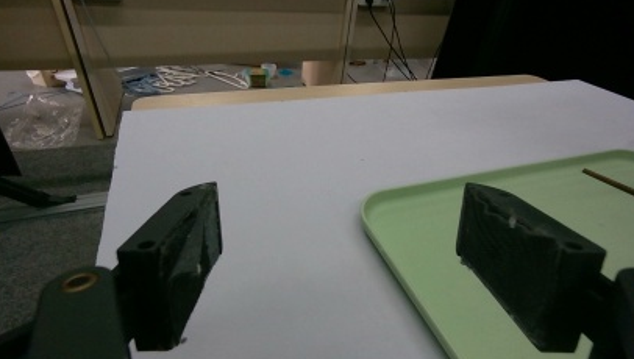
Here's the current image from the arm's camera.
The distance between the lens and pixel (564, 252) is 7 cm.
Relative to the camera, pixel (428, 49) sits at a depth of 192 cm.
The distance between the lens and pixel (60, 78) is 189 cm.
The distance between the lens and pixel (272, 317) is 22 cm.
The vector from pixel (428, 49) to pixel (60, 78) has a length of 210 cm.
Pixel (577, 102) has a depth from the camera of 54 cm.
